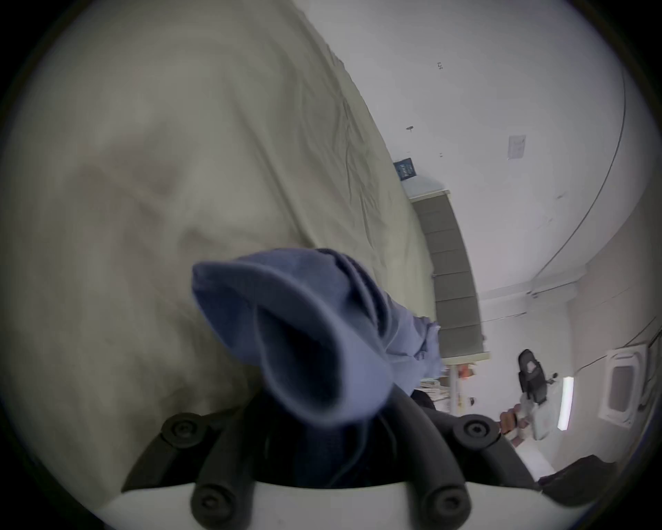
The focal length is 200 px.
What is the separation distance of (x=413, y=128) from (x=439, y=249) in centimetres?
77.6

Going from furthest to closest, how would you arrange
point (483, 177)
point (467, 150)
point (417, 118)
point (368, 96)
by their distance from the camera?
point (483, 177)
point (467, 150)
point (417, 118)
point (368, 96)

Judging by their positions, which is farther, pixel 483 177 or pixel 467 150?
pixel 483 177

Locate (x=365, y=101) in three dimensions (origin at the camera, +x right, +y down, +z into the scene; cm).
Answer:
(18.4, -87.5, 79.1)

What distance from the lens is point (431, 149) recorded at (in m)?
1.03

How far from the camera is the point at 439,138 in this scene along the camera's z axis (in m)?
0.94

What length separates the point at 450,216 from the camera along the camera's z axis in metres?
1.19

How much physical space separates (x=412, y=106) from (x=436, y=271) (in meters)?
0.99

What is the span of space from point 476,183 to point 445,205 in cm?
39.9

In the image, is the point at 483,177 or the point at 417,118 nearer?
the point at 417,118

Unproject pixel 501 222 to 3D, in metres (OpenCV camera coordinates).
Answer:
(1.838, -0.472, 1.554)

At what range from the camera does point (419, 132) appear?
3.056ft

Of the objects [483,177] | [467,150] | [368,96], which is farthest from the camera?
[483,177]

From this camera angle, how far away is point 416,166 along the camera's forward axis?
117.9cm

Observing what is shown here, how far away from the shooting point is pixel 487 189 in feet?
4.04

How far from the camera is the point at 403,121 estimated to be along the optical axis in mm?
887

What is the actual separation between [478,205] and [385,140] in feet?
3.66

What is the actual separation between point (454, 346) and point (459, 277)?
0.41 metres

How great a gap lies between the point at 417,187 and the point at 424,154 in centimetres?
31.2

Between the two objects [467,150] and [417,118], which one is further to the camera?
[467,150]

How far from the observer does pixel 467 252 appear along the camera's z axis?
105.4cm

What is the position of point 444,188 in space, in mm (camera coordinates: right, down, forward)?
(913, -619, 1324)

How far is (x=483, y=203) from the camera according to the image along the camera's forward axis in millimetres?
1388
